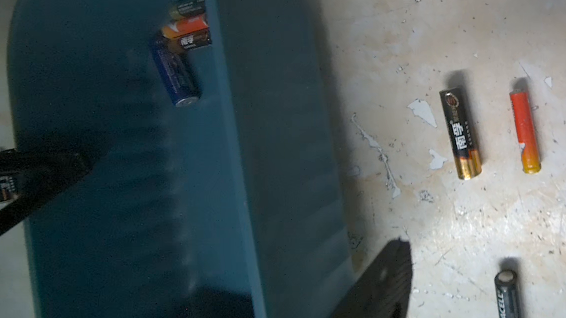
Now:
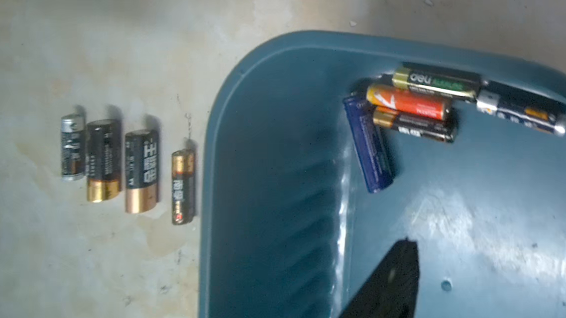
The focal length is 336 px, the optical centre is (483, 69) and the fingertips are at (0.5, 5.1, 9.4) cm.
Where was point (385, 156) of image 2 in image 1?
[186, 75]
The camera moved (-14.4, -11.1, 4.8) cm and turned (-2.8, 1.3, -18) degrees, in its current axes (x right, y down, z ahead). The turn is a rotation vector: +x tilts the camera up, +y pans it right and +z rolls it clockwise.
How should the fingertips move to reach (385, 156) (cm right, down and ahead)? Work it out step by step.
In image 1: (186, 75)
Lens distortion: small
With the camera's turn undone = (186, 75) rotated by (2.8, -1.3, 18) degrees = (186, -37)
Disparity in x = 186 - 385 = -199 px
Pixels from centre = 186 - 483 = -297 px
Depth = (focal length · move right - pixels from centre · move ahead) / disparity = (336 · (-14.4) - (-297) · 4.8) / (-199) = (-4838.4 - (-1425.6)) / (-199) = -3412.8 / (-199) = 17.1 cm
Right of the camera ≈ -5.0 cm
Down from the camera ≈ 4.1 cm
Offset = (right, down, depth) - fingertips = (-5.0, 4.1, 17.1) - (0.5, 5.1, 9.4) = (-5.5, -1.0, 7.7) cm
Would the fingertips close on that exact spot? no
